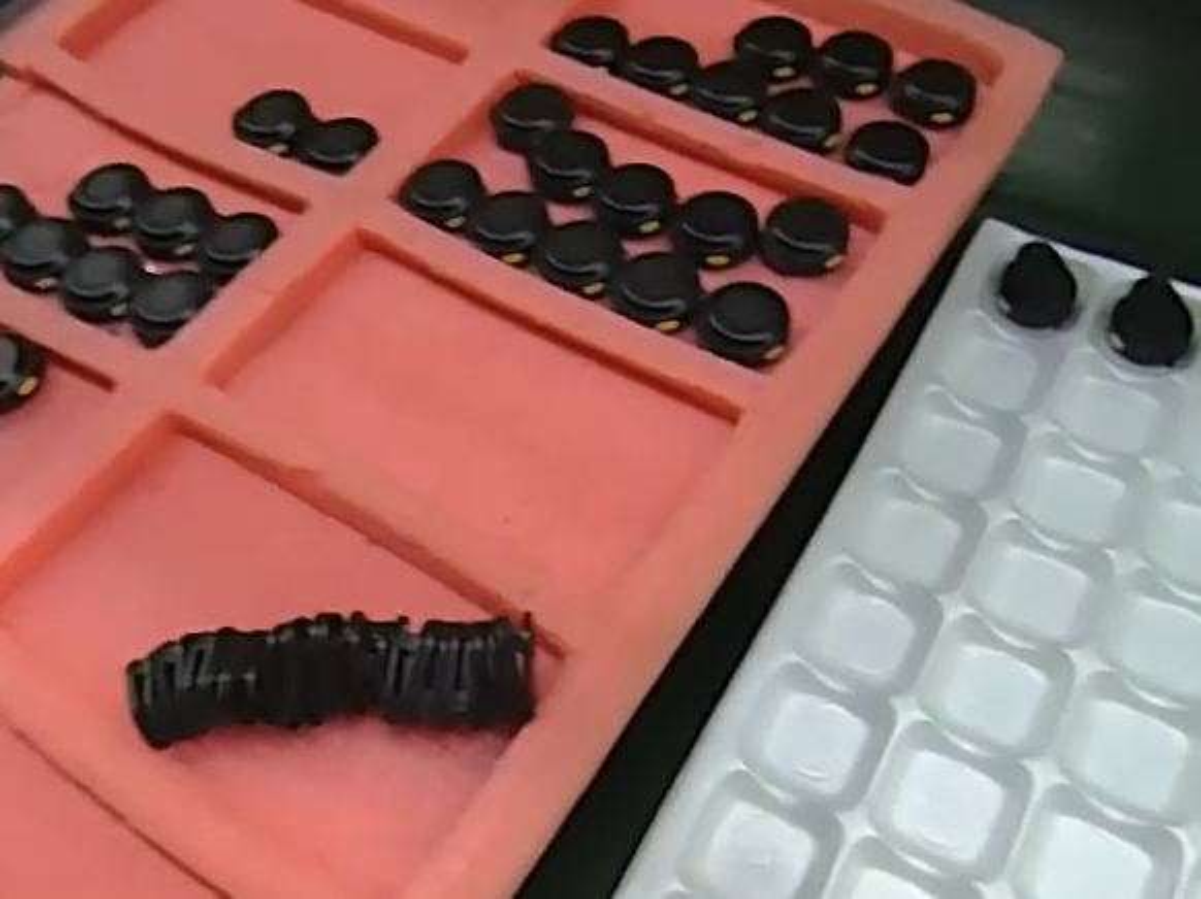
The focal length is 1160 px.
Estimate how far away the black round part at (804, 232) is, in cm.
40.2
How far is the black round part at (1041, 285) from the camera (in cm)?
46.6
